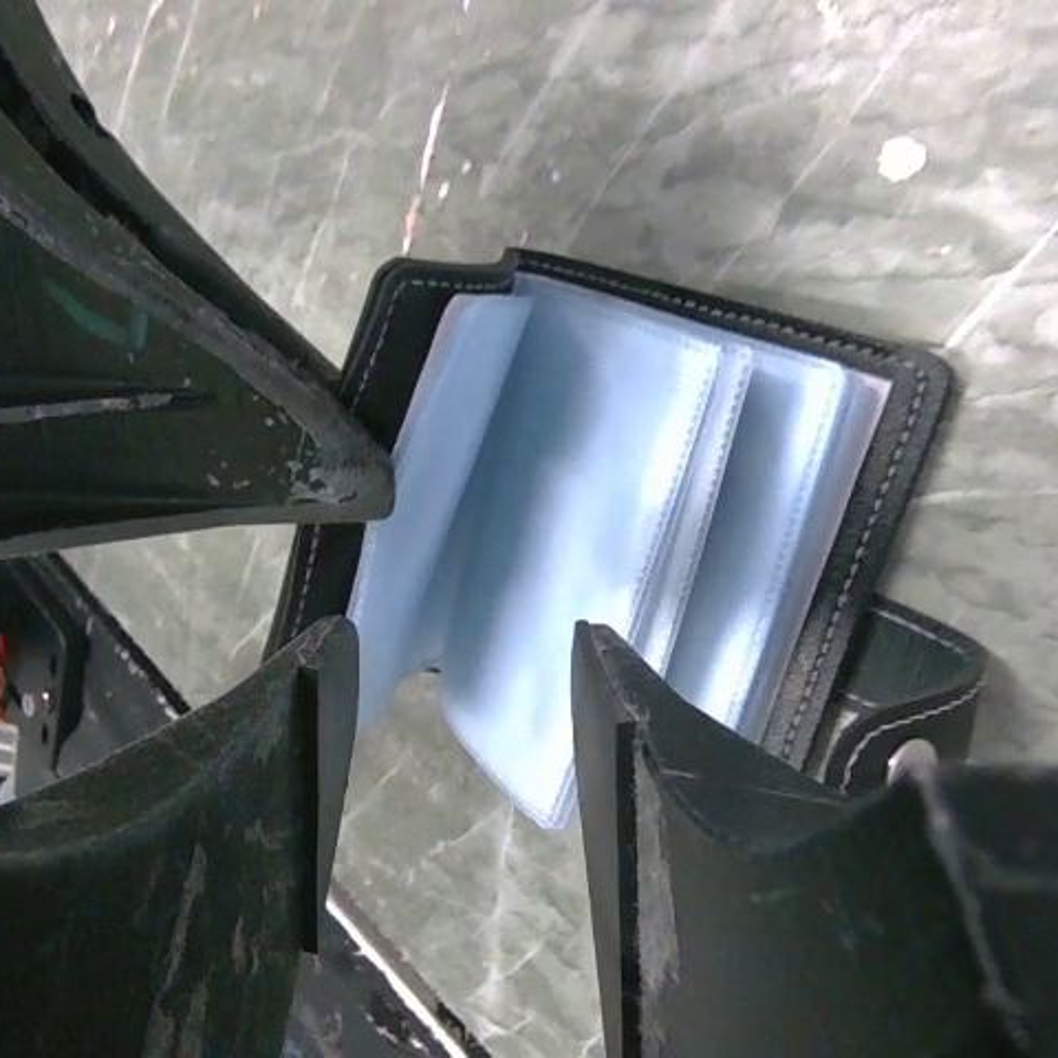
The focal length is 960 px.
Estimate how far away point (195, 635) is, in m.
0.334
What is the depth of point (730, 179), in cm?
17.9
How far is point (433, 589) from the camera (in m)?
0.194
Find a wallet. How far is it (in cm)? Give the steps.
Location: (655, 439)
Opposite edges: (394, 500), (979, 650)
Apparent size = √((979 − 394)² + (650 − 500)²) = 604 px
Physical size ≈ 10.1 cm
Depth = focal length × physical size / apparent size = 960 × 10.1 / 604 = 16.1 cm
